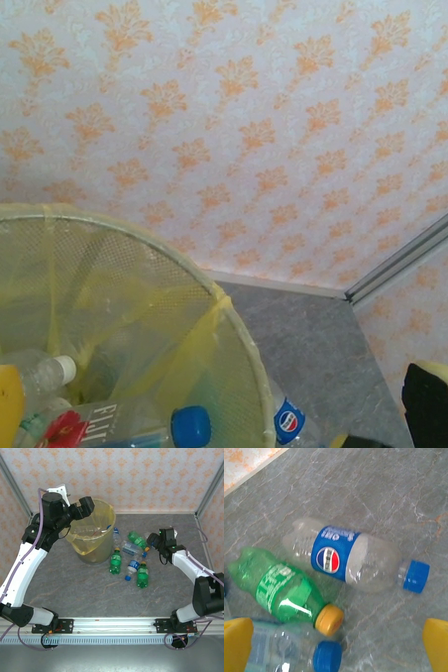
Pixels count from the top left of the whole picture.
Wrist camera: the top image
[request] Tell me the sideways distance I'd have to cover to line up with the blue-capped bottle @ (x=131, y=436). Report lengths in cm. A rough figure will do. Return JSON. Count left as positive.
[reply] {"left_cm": 6}
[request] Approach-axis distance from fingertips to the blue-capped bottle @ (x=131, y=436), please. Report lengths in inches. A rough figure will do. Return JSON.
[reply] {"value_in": 5}
